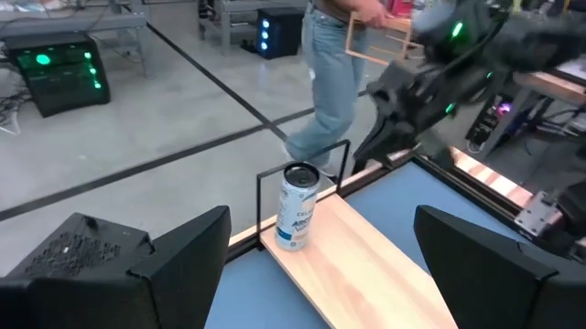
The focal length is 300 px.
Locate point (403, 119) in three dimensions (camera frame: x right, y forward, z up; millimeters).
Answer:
(145, 397, 65)

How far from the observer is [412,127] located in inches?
15.54

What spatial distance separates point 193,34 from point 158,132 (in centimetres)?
211.6

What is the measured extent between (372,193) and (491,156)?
7.154 ft

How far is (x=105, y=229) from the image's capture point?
0.835m

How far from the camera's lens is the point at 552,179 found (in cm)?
225.0

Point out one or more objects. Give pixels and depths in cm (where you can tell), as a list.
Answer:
- black wire rail (259, 203)
- can (298, 206): 43.9 cm

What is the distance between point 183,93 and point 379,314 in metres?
2.409

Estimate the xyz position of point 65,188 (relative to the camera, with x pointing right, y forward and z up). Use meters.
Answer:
(-1.214, 1.546, -0.112)

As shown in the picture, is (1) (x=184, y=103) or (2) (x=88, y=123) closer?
(2) (x=88, y=123)

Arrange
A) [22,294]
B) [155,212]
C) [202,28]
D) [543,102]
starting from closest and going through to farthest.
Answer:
[22,294], [155,212], [543,102], [202,28]

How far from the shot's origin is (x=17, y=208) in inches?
55.98

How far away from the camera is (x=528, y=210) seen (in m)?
0.730

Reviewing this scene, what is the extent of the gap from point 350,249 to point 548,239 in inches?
18.89

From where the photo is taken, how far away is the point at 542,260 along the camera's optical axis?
0.209 ft

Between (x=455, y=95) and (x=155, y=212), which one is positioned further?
(x=155, y=212)

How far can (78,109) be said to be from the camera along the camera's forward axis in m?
2.099

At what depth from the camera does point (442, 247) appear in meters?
0.089
